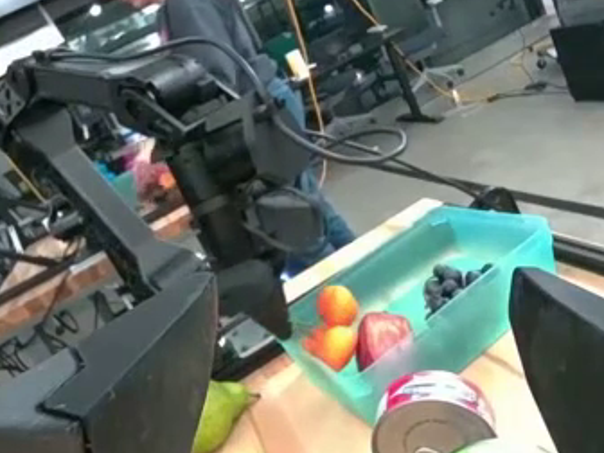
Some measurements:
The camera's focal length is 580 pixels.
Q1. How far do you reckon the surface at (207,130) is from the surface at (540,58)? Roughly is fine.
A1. Close to 455 centimeters.

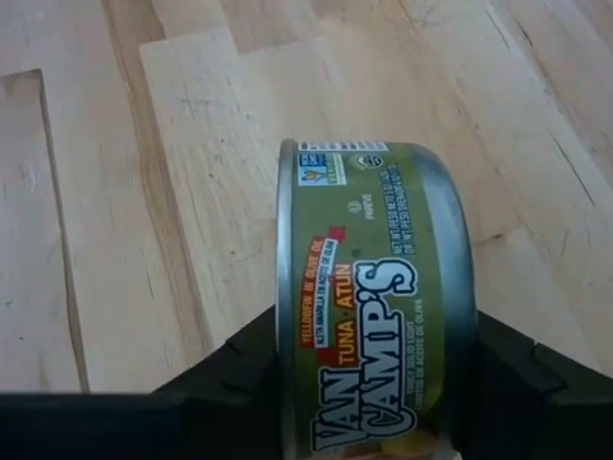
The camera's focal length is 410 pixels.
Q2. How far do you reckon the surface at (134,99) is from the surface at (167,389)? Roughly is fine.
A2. Close to 17 centimeters.

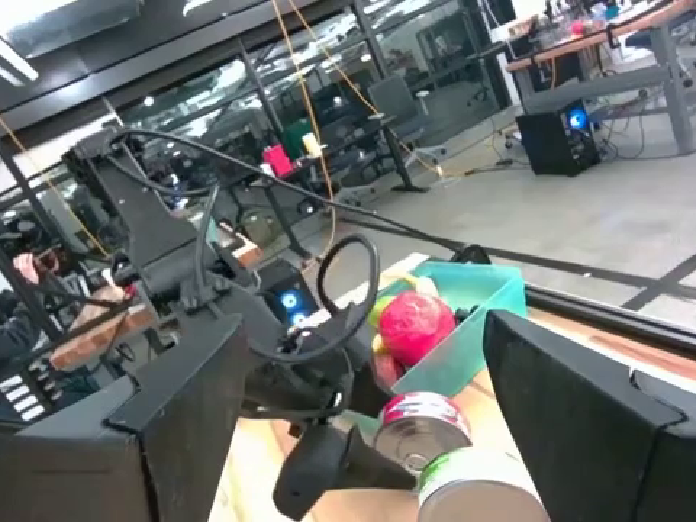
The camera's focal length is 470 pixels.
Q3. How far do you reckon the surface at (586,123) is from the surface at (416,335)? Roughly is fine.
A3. Close to 337 centimeters.

